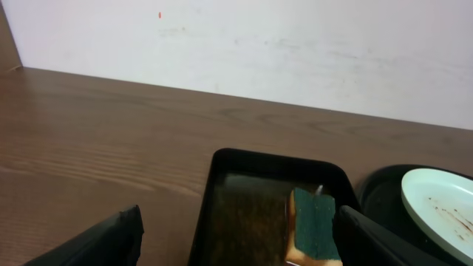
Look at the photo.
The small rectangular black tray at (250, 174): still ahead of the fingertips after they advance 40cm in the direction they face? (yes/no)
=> No.
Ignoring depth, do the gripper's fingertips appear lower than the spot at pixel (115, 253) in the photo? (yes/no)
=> No.
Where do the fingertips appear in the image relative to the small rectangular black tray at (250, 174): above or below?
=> Below.
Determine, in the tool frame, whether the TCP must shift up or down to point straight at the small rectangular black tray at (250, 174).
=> Down.
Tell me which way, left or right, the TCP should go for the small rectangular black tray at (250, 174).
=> right
